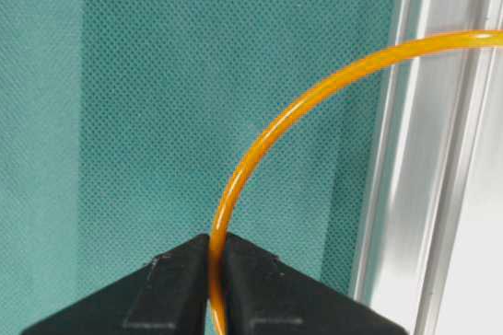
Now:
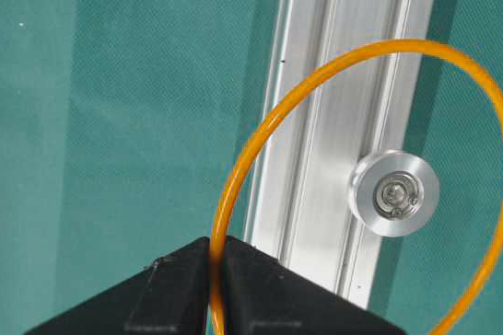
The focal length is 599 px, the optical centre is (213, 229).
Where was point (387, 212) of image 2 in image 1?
out of view
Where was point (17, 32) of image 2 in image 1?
out of view
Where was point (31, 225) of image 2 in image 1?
[51, 14]
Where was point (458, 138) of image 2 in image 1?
out of view
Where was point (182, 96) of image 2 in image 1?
out of view
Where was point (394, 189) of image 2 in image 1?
out of view
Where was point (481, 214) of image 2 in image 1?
out of view
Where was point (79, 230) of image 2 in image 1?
[127, 21]
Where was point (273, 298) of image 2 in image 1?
on the gripper
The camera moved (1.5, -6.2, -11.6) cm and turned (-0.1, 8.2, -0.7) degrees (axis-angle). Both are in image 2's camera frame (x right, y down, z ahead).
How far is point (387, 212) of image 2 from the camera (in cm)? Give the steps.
In image 1: out of view, so can't triangulate
Estimated depth ≈ 22.5 cm
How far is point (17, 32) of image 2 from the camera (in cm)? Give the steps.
In image 1: out of view, so can't triangulate
Estimated depth ≈ 25.5 cm
